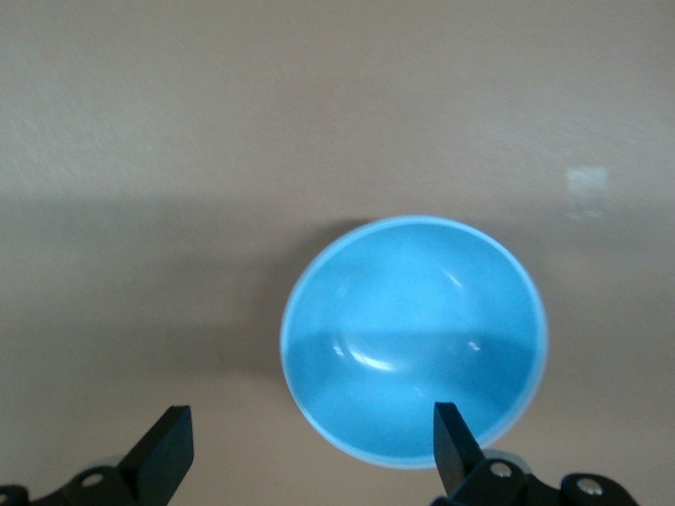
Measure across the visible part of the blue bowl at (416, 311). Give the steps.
True size ≈ 13.4 cm
Opposite edges: (289, 387), (537, 292)
Apparent size = √((537 − 289)² + (387 − 292)²) = 266 px
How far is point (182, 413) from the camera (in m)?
0.14
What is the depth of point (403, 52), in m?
0.23
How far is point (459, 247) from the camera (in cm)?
21.8
